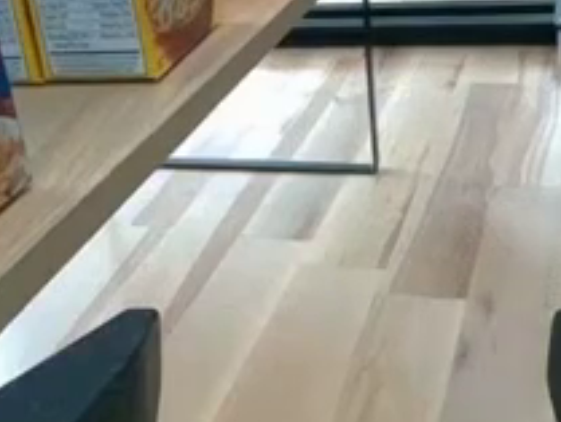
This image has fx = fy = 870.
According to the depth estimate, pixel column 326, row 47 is 79.0 centimeters from the camera.
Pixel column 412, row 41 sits 76.7 centimeters from the camera.
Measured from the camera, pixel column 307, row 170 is 56.4 centimeters away.
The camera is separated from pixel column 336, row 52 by 77.3 centimeters.
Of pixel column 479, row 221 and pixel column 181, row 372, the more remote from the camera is pixel column 479, row 221.
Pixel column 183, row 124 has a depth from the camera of 27.8 centimeters.
